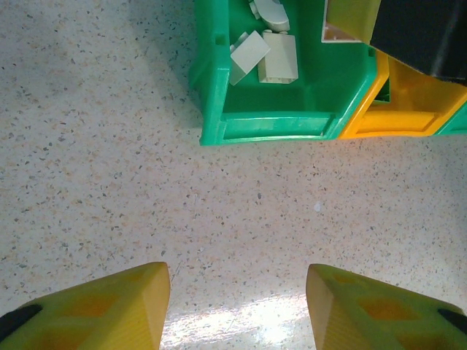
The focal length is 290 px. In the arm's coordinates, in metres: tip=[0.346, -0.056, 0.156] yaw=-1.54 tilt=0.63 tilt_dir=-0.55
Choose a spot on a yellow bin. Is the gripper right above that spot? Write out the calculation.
Yellow bin: at (424, 102)
Spot straight below the gripper: (171, 224)
Gap right in the image ~ 0.251 m
Gap up in the image ~ 0.118 m
Image right, in the arm's axes = (cos(yaw), sin(yaw)) = (cos(-1.54), sin(-1.54)) = (0.031, -1.000)
Image up, in the arm's axes = (-sin(yaw), cos(yaw)) = (1.000, 0.031)
Move = gap right * image right + gap up * image up = 0.251 * (0.031, -1.000) + 0.118 * (1.000, 0.031) = (0.126, -0.247) m
Target = tip + move = (0.346, -0.056) + (0.126, -0.247) = (0.472, -0.303) m
Length of the move = sqrt(0.126**2 + (-0.247)**2) = 0.277 m
Lined up (within 0.02 m)? 0.277 >= 0.02, so no
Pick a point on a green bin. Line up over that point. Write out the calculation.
Green bin: at (290, 114)
Spot straight below the gripper: (171, 224)
Gap right in the image ~ 0.080 m
Gap up in the image ~ 0.086 m
Image right, in the arm's axes = (cos(yaw), sin(yaw)) = (cos(-1.54), sin(-1.54)) = (0.031, -1.000)
Image up, in the arm's axes = (-sin(yaw), cos(yaw)) = (1.000, 0.031)
Move = gap right * image right + gap up * image up = 0.080 * (0.031, -1.000) + 0.086 * (1.000, 0.031) = (0.088, -0.077) m
Target = tip + move = (0.346, -0.056) + (0.088, -0.077) = (0.434, -0.133) m
Length of the move = sqrt(0.088**2 + (-0.077)**2) = 0.117 m
Lined up before moving (within 0.02 m)? 0.117 >= 0.02, so no
